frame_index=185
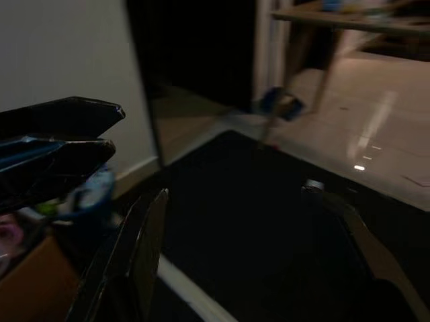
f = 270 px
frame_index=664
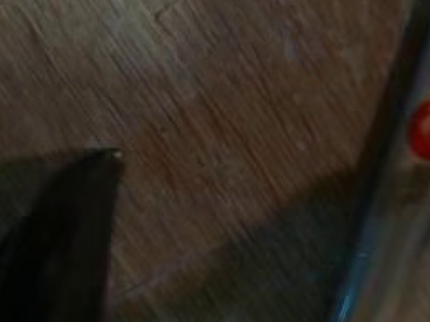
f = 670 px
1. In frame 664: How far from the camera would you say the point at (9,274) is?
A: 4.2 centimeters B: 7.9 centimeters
B
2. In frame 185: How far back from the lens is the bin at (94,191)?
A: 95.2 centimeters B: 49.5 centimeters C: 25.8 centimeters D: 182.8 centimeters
A
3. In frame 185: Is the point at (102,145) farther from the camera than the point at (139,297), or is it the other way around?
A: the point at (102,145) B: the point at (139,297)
A
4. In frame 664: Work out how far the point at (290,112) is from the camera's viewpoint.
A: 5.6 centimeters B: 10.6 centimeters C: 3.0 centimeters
B
